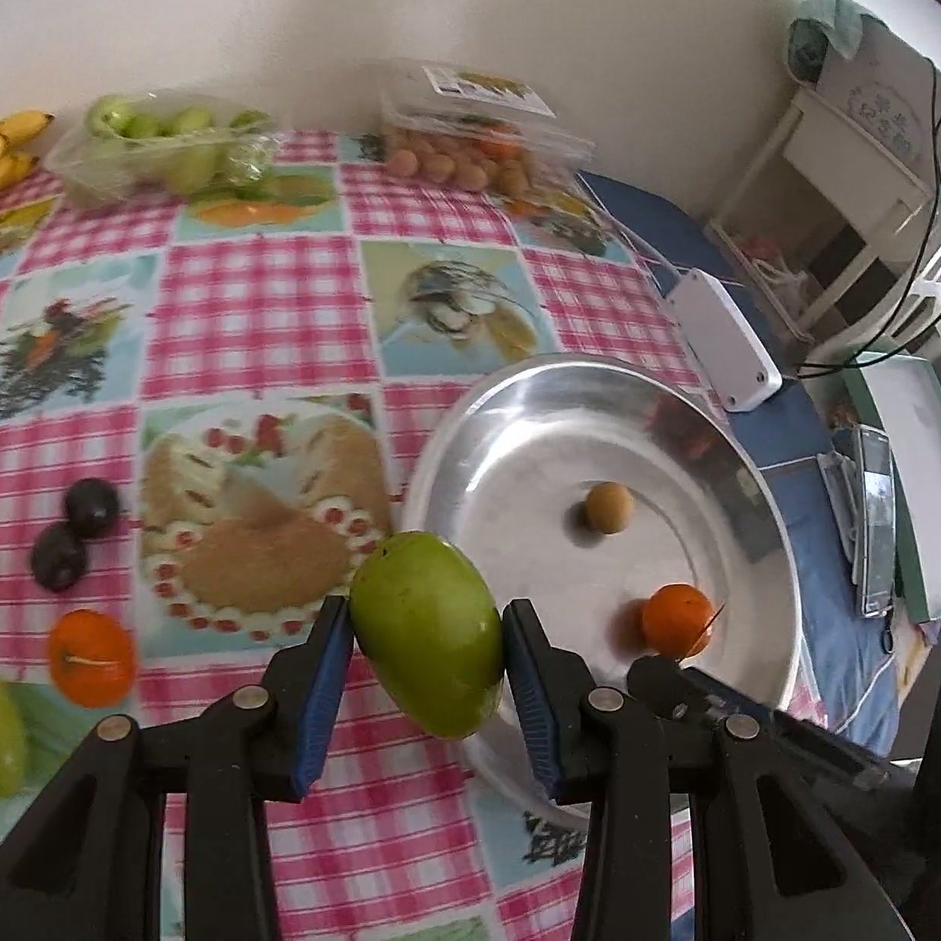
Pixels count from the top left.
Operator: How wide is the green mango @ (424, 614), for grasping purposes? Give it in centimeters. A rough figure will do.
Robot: 3 cm
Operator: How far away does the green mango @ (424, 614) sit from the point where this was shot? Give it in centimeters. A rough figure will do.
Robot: 10 cm
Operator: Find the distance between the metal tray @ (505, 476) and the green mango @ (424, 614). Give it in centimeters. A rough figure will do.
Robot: 13 cm
